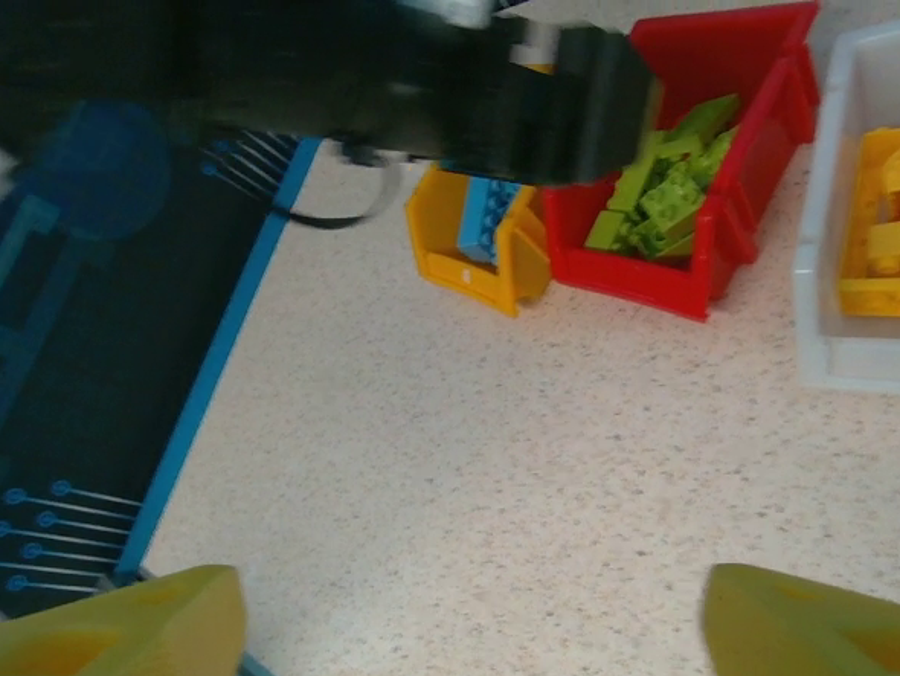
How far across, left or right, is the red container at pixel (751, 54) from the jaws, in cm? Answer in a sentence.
In the left-right direction, the red container at pixel (751, 54) is displaced from the claw by 17.8cm right.

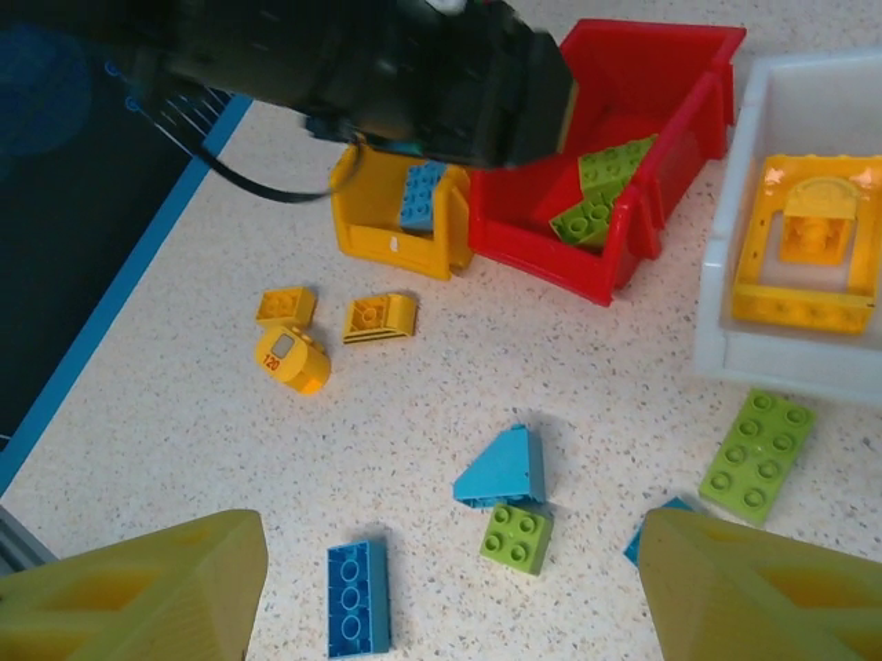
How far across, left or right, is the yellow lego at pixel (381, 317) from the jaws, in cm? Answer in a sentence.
In the left-right direction, the yellow lego at pixel (381, 317) is displaced from the claw by 5.2cm left.

